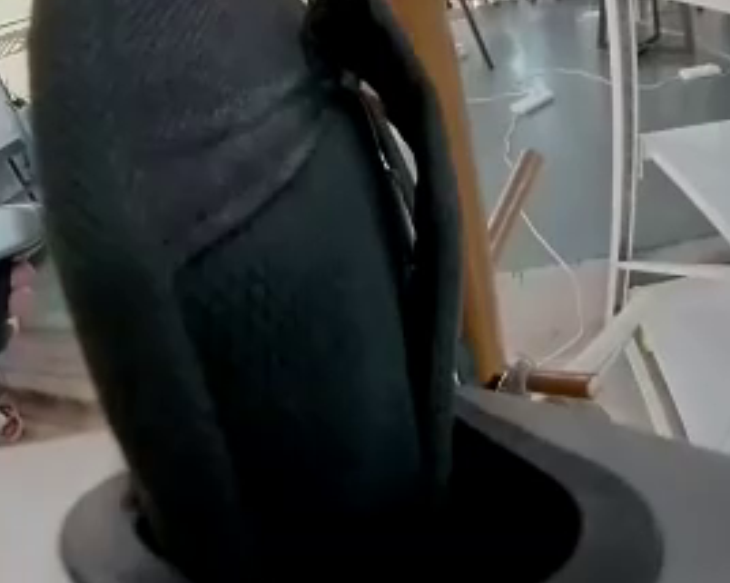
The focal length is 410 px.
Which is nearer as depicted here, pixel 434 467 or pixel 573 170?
pixel 434 467

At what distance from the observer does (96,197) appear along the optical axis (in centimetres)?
5.3

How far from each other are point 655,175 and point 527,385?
131.8 cm

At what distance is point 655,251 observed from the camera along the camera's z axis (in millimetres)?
966

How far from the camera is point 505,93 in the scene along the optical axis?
6.868 feet

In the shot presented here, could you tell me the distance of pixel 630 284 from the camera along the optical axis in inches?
40.29

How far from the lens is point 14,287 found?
8.24 inches

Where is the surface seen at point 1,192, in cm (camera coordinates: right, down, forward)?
(-239.1, -52.5, 213.2)

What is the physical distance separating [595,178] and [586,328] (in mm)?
550

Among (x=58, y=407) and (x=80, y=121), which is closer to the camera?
(x=80, y=121)

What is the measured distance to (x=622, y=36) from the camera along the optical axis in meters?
0.597

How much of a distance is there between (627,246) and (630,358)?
0.308 metres

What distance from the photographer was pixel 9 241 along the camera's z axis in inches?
7.19

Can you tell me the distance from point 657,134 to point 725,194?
0.261 metres

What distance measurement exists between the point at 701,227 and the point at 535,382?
3.548 ft

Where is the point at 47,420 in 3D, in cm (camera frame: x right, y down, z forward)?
(-122.6, 56.1, 140.8)

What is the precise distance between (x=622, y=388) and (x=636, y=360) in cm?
9.5

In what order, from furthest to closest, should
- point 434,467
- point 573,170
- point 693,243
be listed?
1. point 573,170
2. point 693,243
3. point 434,467

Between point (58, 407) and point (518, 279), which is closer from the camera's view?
point (518, 279)

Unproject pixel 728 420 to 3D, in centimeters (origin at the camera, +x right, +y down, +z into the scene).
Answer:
(78.1, 32.4, 73.5)

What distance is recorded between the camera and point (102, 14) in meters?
0.049

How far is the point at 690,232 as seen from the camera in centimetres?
96.6

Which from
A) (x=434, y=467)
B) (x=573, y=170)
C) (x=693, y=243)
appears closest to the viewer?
(x=434, y=467)
